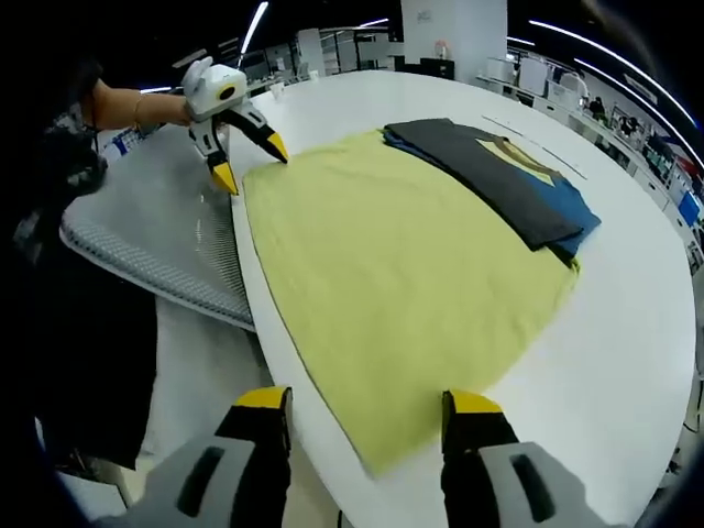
Question: What is the distance between the large yellow-green sheet at 407,253 and the spot at 429,271, measured point to point?
Answer: Approximately 23 mm.

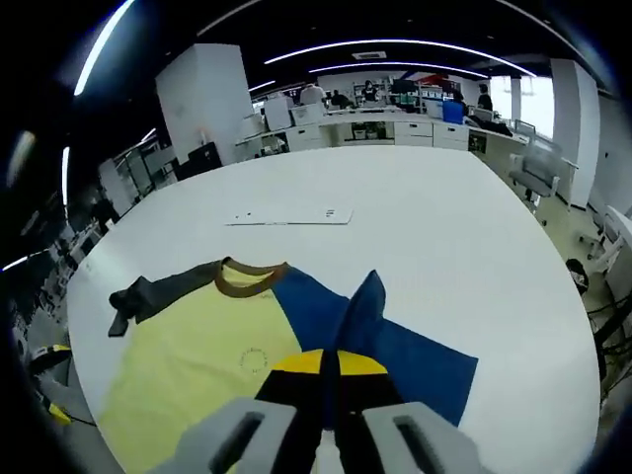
Question: What is the distance between the spot at 390,342 and the flat white strip at 288,216, measured point to point?
Answer: Approximately 320 mm.

